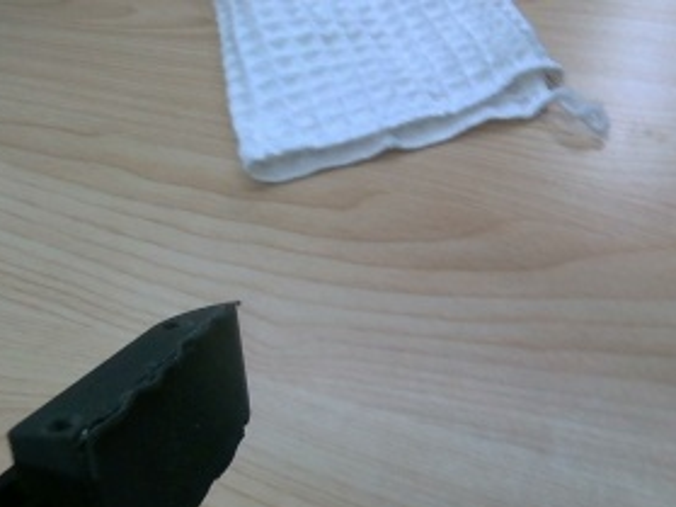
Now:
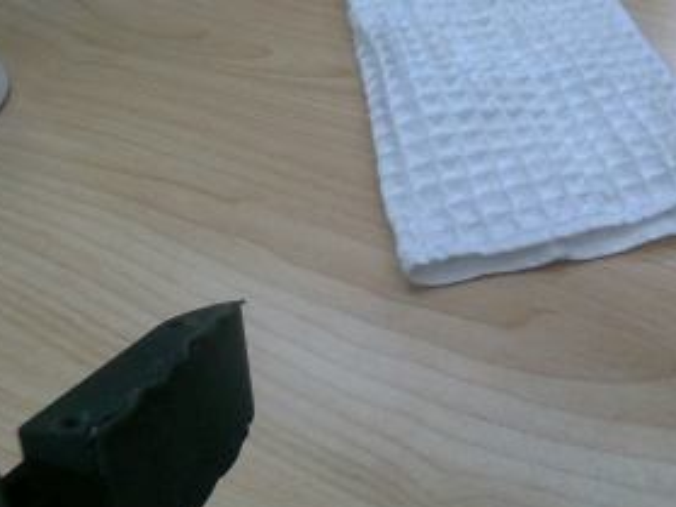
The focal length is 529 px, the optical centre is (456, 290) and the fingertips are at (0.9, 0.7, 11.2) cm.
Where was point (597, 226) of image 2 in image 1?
[422, 117]
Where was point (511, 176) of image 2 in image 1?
[347, 85]
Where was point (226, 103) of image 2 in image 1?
[90, 56]
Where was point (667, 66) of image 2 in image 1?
out of view
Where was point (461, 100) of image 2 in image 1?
[302, 27]
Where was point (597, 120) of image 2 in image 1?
[431, 36]
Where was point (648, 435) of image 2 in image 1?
[463, 277]
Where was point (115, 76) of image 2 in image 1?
out of view
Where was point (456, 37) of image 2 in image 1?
out of view
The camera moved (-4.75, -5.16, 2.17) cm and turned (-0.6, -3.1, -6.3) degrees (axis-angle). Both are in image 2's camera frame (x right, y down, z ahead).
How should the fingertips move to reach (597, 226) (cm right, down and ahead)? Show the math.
In image 1: (422, 117)
Lens distortion: small
Without the rotation = (422, 117) rotated by (0.6, 3.1, 6.3) degrees = (470, 110)
Shift in x = 470 - 597 = -127 px
Pixels from centre = 470 - 456 = 14 px
Depth = (focal length * move right - pixels from centre * move ahead) / shift = (529 * (-4.75) - 14 * 2.17) / (-127) = (-2512.75 - 30.38) / (-127) = -2543.13 / (-127) = 20.0 cm
Right of the camera = (x - centre x) * depth / focal length = (597 - 456) * 20.0 / 529 = 5.3 cm
Down from the camera = (y - centre y) * depth / focal length = (226 - 290) * 20.0 / 529 = -2.4 cm
Offset = (right, down, depth) - fingertips = (5.3, -2.4, 20.0) - (0.9, 0.7, 11.2) = (4.4, -3.1, 8.8) cm
Between the fingers? no
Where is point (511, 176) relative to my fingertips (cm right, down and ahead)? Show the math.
In image 1: (347, 85)
Lens distortion: small
Without the rotation = (347, 85) rotated by (0.6, 3.1, 6.3) degrees = (399, 71)
Shift in x = 399 - 511 = -112 px
Pixels from centre = 399 - 456 = -57 px
Depth = (focal length * move right - pixels from centre * move ahead) / shift = (529 * (-4.75) - (-57) * 2.17) / (-112) = (-2512.75 - (-123.69)) / (-112) = -2389.06 / (-112) = 21.3 cm
Right of the camera = (x - centre x) * depth / focal length = (511 - 456) * 21.3 / 529 = 2.2 cm
Down from the camera = (y - centre y) * depth / focal length = (176 - 290) * 21.3 / 529 = -4.6 cm
Offset = (right, down, depth) - fingertips = (2.2, -4.6, 21.3) - (0.9, 0.7, 11.2) = (1.3, -5.3, 10.1) cm
Between the fingers? no
